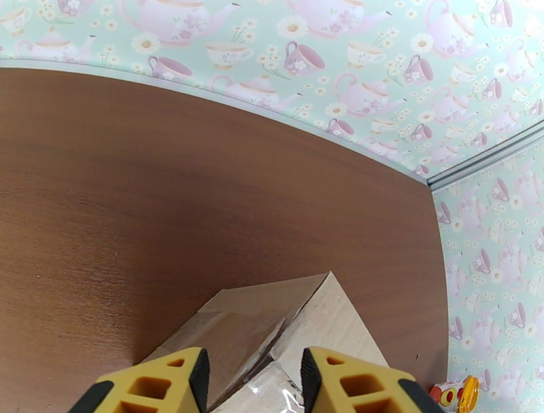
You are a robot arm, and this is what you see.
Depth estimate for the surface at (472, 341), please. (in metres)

0.517 metres.

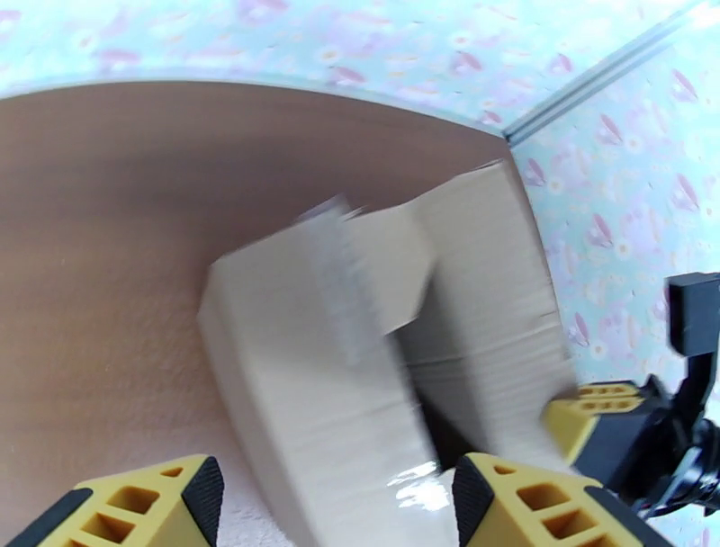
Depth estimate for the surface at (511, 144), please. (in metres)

0.697 metres.

